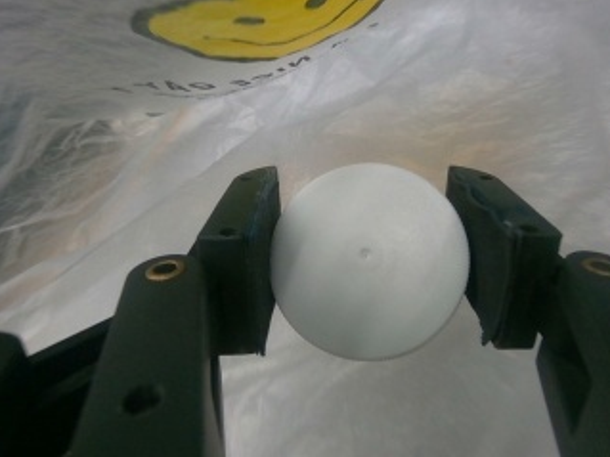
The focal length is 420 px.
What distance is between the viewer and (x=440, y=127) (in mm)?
220

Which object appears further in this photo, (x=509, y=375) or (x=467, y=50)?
(x=467, y=50)

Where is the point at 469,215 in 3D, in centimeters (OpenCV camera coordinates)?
(3.8, -0.3, 9.4)

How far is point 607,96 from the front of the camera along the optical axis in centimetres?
18.0

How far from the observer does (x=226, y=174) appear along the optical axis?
0.276 m

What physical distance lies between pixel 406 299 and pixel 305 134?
0.654ft

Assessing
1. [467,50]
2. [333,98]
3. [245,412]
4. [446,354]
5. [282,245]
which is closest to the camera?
[282,245]

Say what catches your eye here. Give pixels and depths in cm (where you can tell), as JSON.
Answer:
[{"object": "white ball", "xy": [370, 259], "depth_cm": 9.0}, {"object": "clear plastic bag", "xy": [528, 104]}]

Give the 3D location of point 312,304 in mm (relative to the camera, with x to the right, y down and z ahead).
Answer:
(2, 17, 92)

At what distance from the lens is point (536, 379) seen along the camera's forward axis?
0.449 ft

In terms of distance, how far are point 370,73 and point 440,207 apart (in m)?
0.205

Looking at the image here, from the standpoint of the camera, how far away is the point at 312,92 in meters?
0.282

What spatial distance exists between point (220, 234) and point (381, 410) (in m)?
0.111

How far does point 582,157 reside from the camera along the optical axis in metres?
0.171

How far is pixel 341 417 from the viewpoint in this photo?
0.539 ft

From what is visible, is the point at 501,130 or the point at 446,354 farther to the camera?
the point at 501,130

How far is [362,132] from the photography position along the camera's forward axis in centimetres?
24.7

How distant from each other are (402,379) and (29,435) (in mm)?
127
